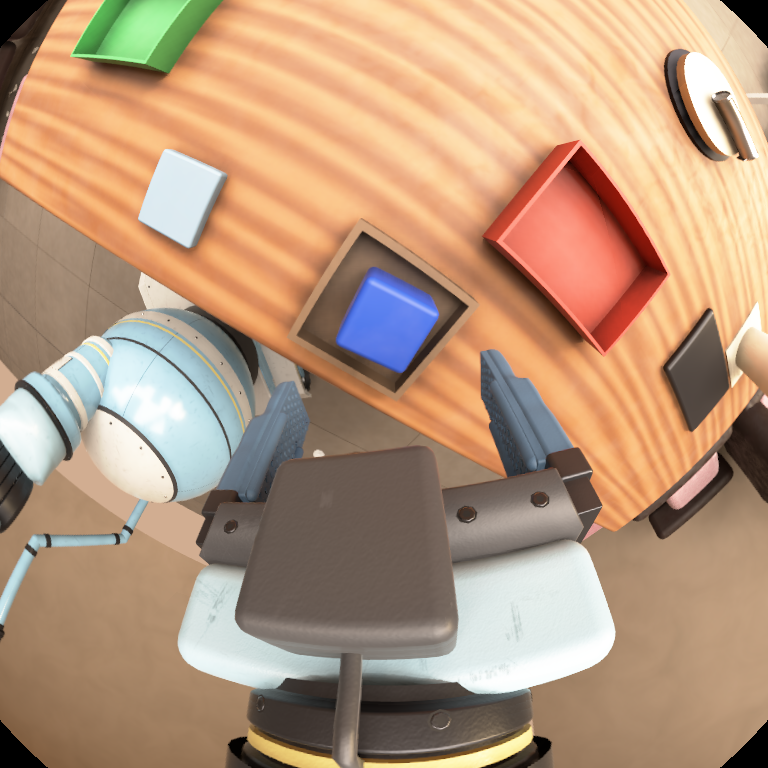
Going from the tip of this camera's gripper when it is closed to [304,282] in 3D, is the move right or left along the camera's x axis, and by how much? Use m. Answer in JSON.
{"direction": "left", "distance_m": 0.066}

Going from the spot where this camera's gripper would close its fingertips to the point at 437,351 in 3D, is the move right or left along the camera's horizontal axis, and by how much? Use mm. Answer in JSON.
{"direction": "right", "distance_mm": 40}

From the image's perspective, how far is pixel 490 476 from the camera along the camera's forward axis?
1569 millimetres

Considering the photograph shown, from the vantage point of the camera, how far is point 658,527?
3.825 ft

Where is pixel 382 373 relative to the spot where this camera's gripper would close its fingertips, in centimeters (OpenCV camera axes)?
(-0.4, -1.2, 11.4)

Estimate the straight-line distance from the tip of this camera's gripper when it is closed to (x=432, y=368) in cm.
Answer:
12.2

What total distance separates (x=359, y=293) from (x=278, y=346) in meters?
0.108

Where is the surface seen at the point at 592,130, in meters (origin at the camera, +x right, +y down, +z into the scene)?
(0.171, -0.208, 0.148)

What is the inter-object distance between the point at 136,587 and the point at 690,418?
3747mm

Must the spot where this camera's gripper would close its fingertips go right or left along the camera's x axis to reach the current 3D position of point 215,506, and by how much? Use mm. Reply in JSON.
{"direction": "left", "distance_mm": 59}

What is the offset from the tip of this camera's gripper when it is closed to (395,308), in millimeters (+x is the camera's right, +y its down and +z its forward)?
(5, -51, 36)

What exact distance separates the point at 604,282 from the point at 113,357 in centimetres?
80.5

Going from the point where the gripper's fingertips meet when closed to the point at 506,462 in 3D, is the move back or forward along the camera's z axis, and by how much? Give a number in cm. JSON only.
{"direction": "back", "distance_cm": 4.5}

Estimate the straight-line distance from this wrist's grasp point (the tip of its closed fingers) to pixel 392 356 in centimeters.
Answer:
5.9

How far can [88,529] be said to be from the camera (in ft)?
5.961

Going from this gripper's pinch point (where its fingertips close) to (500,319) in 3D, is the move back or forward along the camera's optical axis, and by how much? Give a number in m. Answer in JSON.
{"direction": "forward", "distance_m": 0.088}

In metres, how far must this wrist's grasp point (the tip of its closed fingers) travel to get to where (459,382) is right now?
0.139

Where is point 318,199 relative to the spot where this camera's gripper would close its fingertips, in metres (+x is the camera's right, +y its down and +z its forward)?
(-0.051, -0.139, 0.038)

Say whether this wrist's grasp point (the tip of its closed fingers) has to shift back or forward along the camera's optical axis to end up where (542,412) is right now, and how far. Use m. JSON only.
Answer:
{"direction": "back", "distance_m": 0.059}

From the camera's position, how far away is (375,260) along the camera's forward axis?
21.9cm
